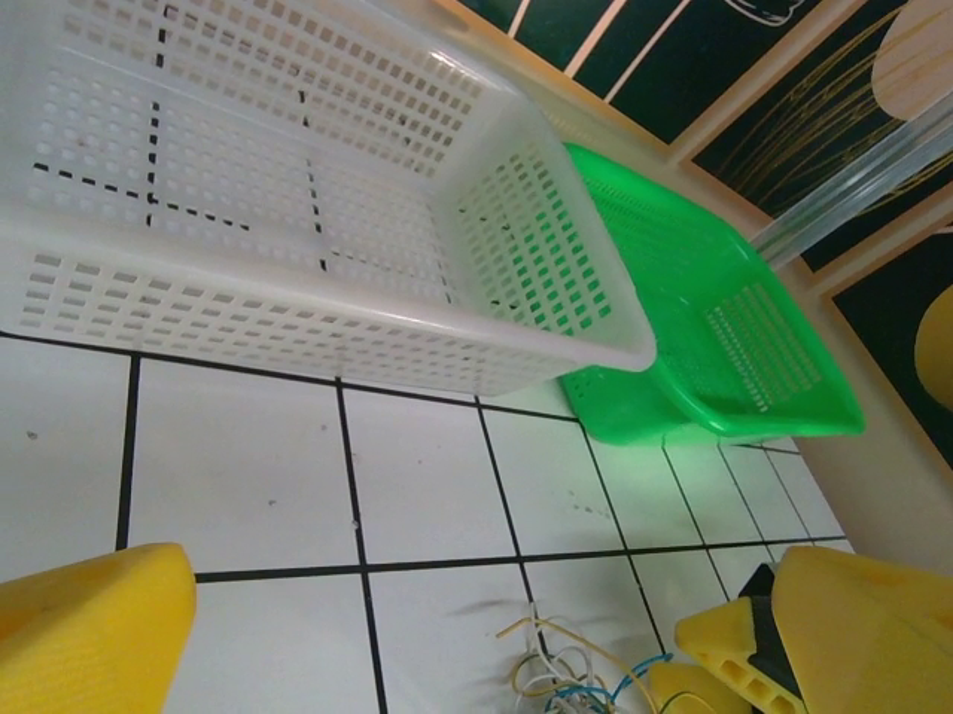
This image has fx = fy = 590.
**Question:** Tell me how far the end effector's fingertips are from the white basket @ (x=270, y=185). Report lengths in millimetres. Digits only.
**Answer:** 338

